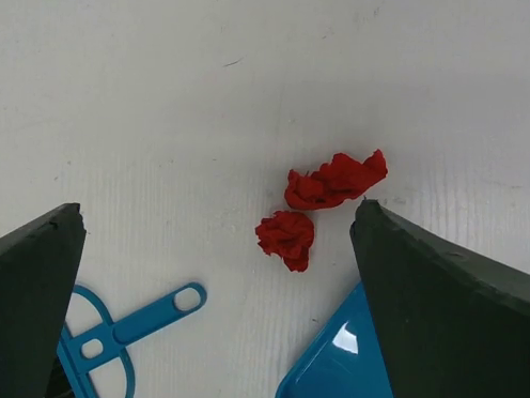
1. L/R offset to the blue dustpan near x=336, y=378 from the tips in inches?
2.9 right
